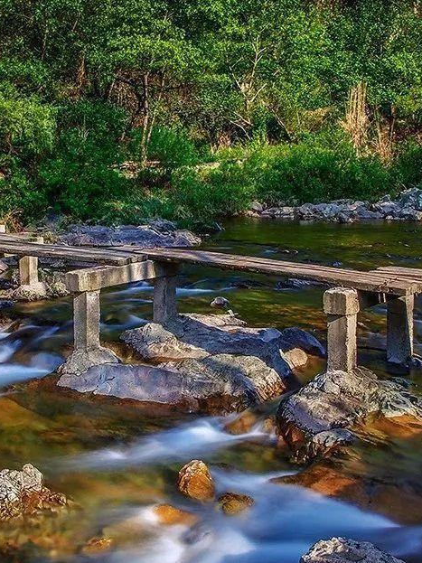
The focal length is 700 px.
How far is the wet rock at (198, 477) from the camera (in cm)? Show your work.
Edge pixels: (196, 459), (196, 500)
Real size ~ 30.3 cm
Size in pixels = 500 - 459 = 41 px
Depth = focal length * real size / size in pixels = 700 * 30.3 / 41 = 517.3 cm
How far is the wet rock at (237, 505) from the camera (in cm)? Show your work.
Edge pixels: (217, 502), (254, 502)
Real size ~ 26.3 cm
Size in pixels = 254 - 217 = 37 px
Depth = focal length * real size / size in pixels = 700 * 26.3 / 37 = 497.6 cm
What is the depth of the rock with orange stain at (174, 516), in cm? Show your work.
Edge pixels: (155, 515), (194, 515)
Real size ~ 27.1 cm
Size in pixels = 194 - 155 = 39 px
Depth = focal length * real size / size in pixels = 700 * 27.1 / 39 = 486.4 cm
